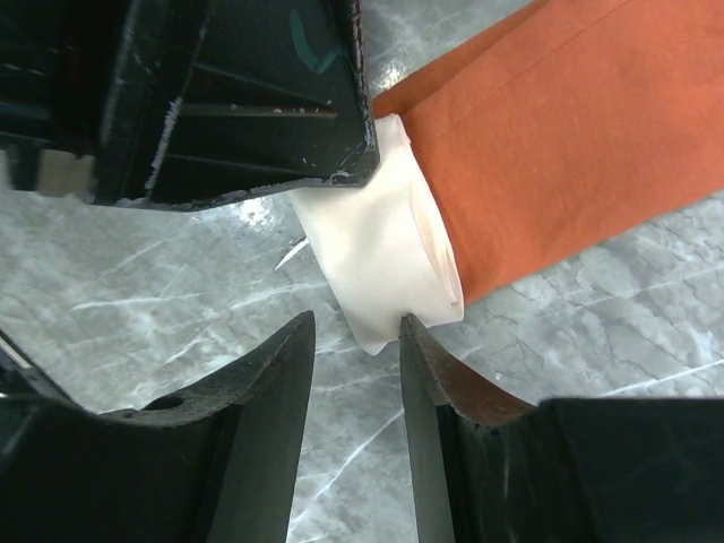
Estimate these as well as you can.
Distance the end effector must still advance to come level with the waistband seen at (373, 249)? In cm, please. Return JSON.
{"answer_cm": 2}
